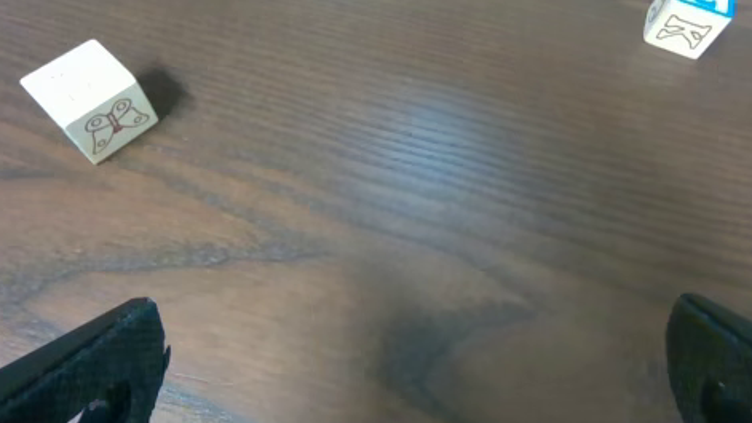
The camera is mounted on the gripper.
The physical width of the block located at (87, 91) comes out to 3.0cm.
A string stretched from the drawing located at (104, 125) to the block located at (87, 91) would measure 1.4cm.
